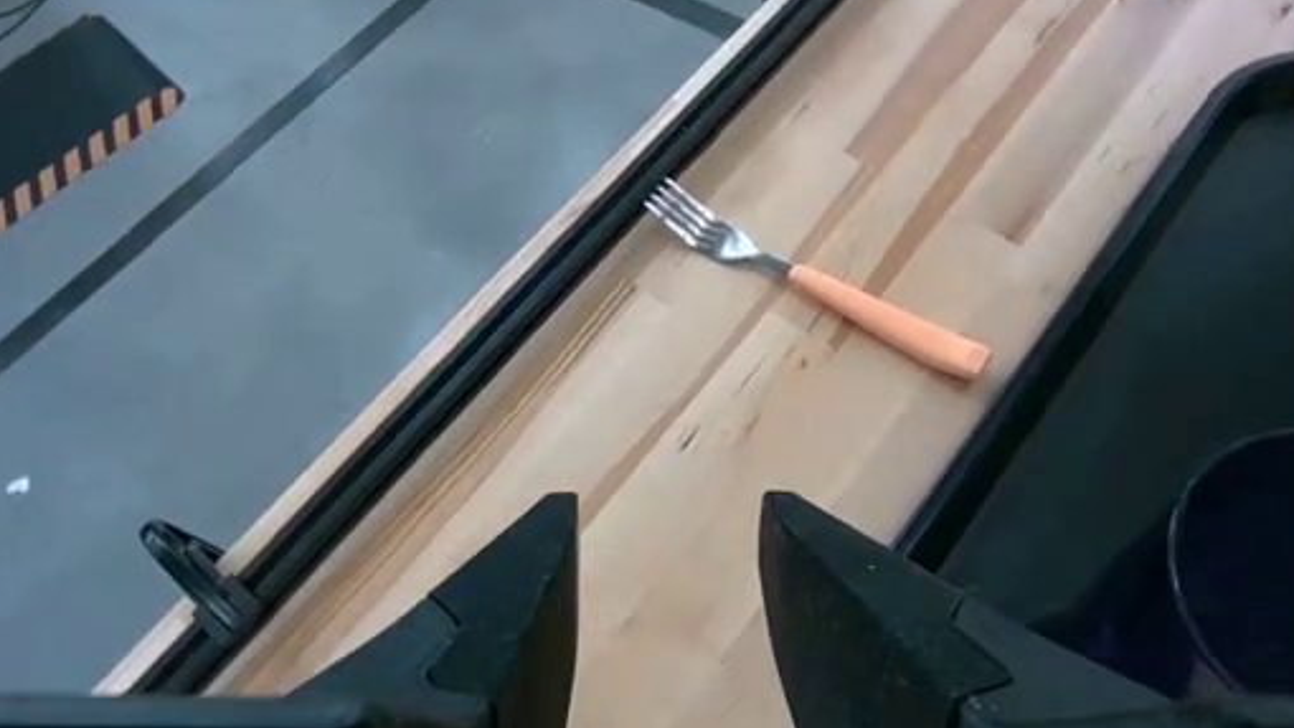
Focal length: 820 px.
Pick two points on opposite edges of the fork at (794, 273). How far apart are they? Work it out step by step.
True size ≈ 20.5 cm
Endpoints: (651, 198), (981, 372)
Size in pixels = √((981 - 651)² + (372 - 198)²) = 373 px
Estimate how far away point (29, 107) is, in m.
1.95
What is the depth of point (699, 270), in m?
0.47
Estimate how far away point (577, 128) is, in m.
1.68
